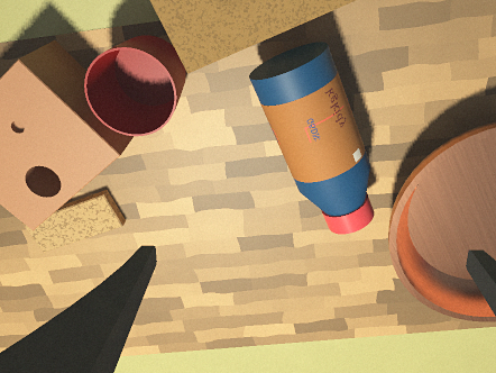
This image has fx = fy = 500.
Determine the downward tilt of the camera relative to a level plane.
61°.
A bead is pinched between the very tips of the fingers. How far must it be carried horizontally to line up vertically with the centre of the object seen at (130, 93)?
0.09 m.
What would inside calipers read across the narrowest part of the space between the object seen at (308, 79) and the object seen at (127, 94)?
0.04 m.
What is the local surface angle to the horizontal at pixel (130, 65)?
0°.
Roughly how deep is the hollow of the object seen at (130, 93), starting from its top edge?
0.04 m.
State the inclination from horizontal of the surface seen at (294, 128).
21°.
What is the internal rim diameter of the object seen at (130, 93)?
0.05 m.
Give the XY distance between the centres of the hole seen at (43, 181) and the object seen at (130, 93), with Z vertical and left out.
0.08 m.
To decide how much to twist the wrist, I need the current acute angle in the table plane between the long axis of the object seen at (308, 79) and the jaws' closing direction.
67°.
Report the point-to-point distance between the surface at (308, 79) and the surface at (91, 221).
0.18 m.
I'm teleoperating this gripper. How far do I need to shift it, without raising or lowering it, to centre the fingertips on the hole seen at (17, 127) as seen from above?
0.15 m.
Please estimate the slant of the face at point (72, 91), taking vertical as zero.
0°.
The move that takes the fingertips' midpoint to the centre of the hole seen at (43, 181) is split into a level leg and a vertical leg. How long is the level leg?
0.15 m.
